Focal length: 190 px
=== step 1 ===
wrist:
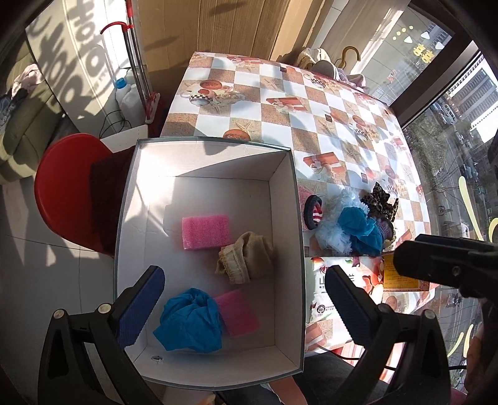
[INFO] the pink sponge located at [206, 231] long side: 67 mm
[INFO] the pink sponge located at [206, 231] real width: 47 mm
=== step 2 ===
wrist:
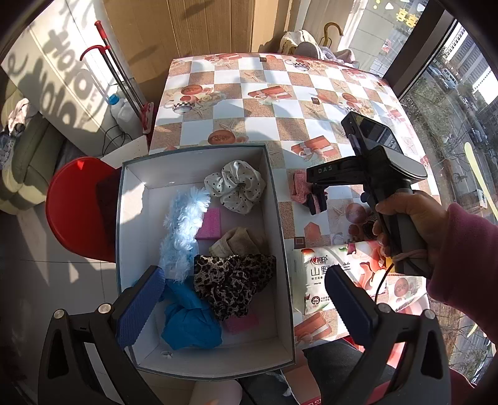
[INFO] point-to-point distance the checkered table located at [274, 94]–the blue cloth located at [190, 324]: 488 mm
